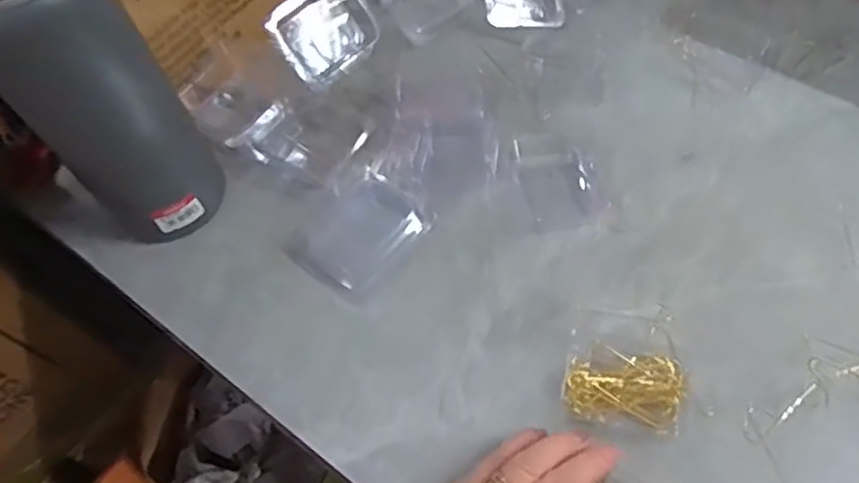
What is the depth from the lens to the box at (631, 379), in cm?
41.3
